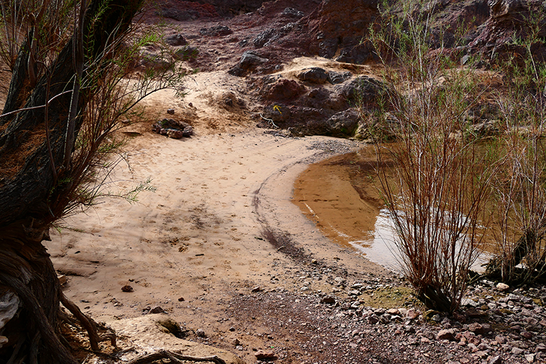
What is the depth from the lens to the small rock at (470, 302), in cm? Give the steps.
Edges: (461, 301), (478, 303)
Actual span across the line of sight ≈ 17.0 cm
Span in pixels = √((478 - 461)² + (303 - 301)²) = 17 px
Focal length ≈ 370 px
Depth = focal length · actual span / span in pixels = 370 · 17.0 / 17 = 370.0 cm
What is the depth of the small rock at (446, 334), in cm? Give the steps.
Edges: (436, 336), (453, 336)
Actual span across the line of sight ≈ 14.7 cm
Span in pixels = 453 - 436 = 17 px
Depth = focal length · actual span / span in pixels = 370 · 14.7 / 17 = 319.9 cm
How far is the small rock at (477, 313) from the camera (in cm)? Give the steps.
Edges: (465, 313), (486, 312)
Actual span across the line of sight ≈ 18.9 cm
Span in pixels = √((486 - 465)² + (313 - 312)²) = 21 px
Depth = focal length · actual span / span in pixels = 370 · 18.9 / 21 = 333.0 cm
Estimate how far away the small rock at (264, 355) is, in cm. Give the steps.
Edges: (254, 354), (275, 354)
Actual span across the line of sight ≈ 16.8 cm
Span in pixels = 275 - 254 = 21 px
Depth = focal length · actual span / span in pixels = 370 · 16.8 / 21 = 296.0 cm
